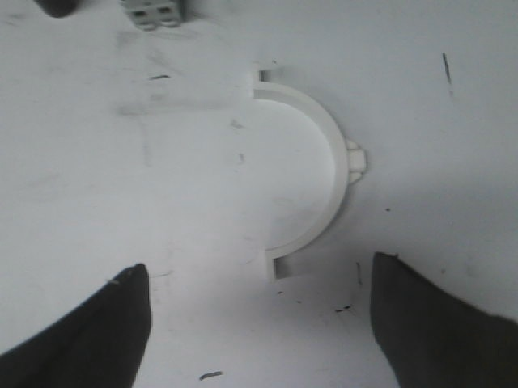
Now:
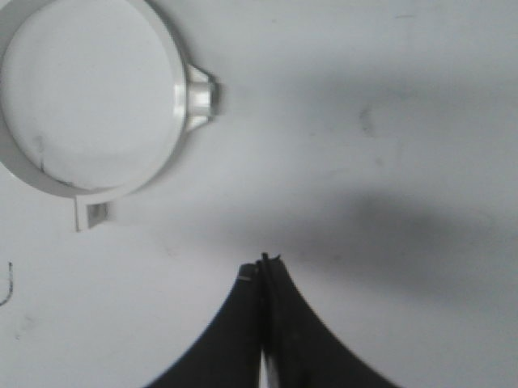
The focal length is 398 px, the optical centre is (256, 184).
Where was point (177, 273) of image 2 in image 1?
out of view
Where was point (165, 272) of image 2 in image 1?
out of view
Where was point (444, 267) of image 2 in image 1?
[13, 336]
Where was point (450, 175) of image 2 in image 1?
[0, 261]
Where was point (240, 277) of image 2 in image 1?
on the gripper
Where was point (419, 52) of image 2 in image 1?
out of view
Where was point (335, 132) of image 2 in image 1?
out of view
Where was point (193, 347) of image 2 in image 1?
on the gripper
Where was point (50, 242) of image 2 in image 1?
out of view
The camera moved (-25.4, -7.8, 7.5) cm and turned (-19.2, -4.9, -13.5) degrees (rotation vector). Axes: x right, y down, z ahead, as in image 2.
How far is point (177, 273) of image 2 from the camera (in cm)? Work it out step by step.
In image 1: out of view, so can't triangulate
Depth ≈ 24.2 cm
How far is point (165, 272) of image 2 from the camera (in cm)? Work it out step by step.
In image 1: out of view, so can't triangulate
Depth ≈ 24.3 cm
